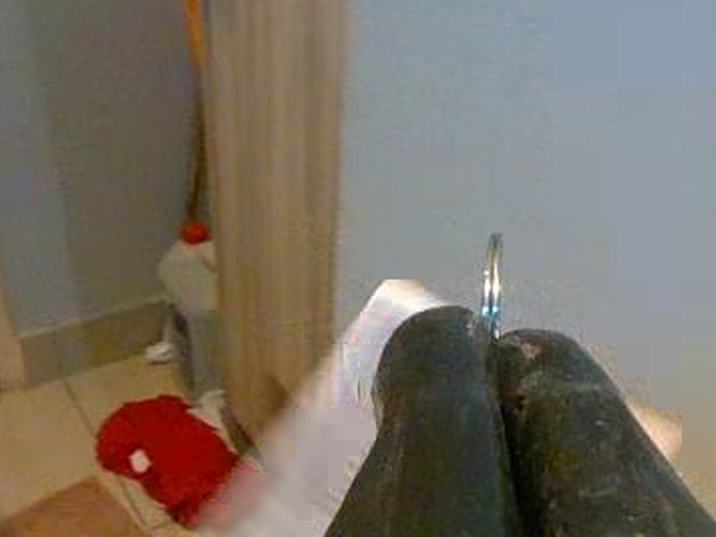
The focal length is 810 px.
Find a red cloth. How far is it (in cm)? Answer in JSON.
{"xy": [190, 457], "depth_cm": 108.9}
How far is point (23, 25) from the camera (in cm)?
102.8
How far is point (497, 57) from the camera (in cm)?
31.2
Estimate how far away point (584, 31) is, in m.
0.273
